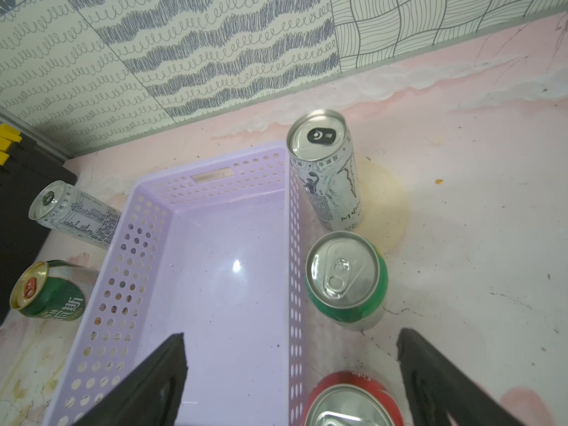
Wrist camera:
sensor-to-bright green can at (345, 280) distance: 174 mm
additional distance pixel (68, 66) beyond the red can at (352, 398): 355 mm
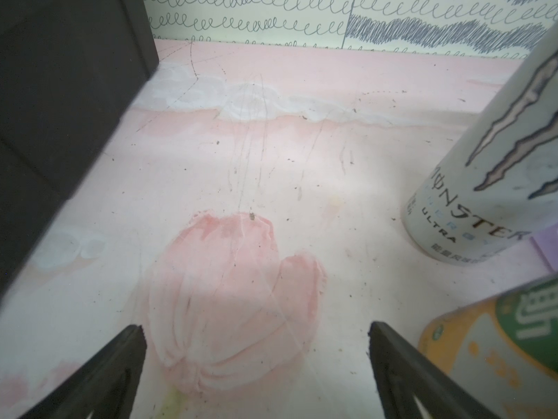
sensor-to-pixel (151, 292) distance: 144 mm
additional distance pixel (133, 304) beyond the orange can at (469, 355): 36 mm
